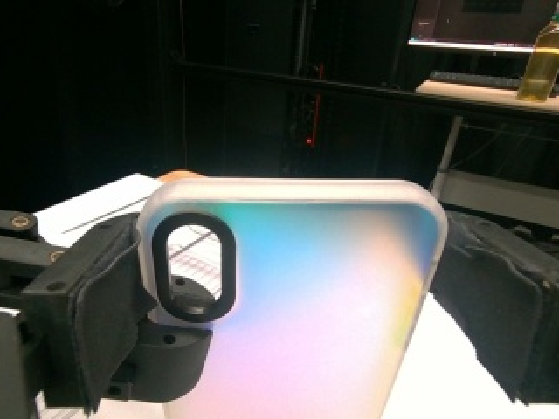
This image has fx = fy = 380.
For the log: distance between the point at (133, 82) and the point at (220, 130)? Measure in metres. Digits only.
0.37
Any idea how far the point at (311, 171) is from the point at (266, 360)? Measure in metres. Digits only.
1.95
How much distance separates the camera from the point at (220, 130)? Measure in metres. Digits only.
1.49
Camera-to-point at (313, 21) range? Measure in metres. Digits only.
1.80
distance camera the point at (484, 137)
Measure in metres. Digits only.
1.59
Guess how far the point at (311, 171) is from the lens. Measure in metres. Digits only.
2.03
